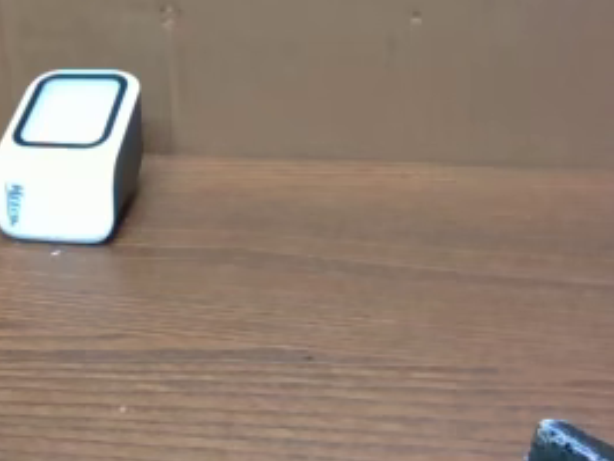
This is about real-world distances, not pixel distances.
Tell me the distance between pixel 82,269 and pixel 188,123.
210 mm

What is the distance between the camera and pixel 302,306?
457 mm

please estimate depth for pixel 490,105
627 mm

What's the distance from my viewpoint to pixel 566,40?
601 mm

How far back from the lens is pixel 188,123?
650 mm

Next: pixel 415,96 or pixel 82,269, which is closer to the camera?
pixel 82,269

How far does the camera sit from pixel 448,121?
635 mm

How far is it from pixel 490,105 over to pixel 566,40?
70 mm

